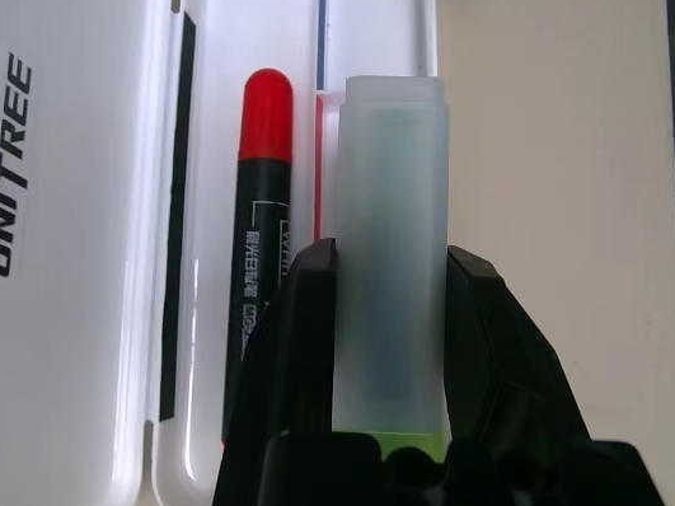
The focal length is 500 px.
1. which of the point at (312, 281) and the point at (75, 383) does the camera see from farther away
point at (75, 383)
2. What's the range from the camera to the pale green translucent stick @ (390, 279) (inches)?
4.1
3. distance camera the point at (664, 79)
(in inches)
6.2
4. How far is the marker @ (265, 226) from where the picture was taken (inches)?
6.1
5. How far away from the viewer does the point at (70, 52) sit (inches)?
5.4
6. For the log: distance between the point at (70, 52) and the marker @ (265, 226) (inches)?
2.8
